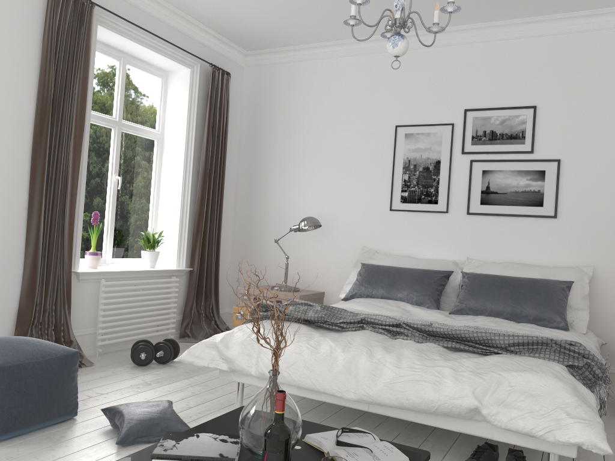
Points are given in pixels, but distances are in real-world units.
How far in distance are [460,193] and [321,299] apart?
1606mm

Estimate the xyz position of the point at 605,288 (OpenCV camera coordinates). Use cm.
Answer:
(235, 46, 419)

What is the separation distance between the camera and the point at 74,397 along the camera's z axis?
2821 millimetres

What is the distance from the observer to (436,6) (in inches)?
108

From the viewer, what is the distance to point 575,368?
256cm

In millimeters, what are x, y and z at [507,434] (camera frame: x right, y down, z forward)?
(886, 902, 2356)

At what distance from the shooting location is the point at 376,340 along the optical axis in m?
2.89

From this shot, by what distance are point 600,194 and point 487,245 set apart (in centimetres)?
96

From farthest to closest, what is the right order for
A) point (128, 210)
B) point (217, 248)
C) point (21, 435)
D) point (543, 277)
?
1. point (217, 248)
2. point (128, 210)
3. point (543, 277)
4. point (21, 435)

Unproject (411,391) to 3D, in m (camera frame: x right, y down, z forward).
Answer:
(0.48, 0.75, 2.47)

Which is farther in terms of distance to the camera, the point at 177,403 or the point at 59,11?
the point at 59,11

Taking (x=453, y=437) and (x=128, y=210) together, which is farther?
(x=128, y=210)

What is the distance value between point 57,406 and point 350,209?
10.6 ft

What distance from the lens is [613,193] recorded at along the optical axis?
420cm

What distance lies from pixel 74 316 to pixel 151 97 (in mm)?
2244

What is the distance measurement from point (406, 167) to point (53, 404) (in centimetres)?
351

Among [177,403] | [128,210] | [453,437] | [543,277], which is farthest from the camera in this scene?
[128,210]

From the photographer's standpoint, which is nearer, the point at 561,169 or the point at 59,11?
the point at 59,11

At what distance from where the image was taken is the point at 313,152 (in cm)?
544

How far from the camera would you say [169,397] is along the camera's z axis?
3.32 meters

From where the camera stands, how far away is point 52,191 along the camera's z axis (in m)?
3.83

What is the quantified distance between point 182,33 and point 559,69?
3.35m

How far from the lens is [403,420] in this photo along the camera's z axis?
10.5 feet
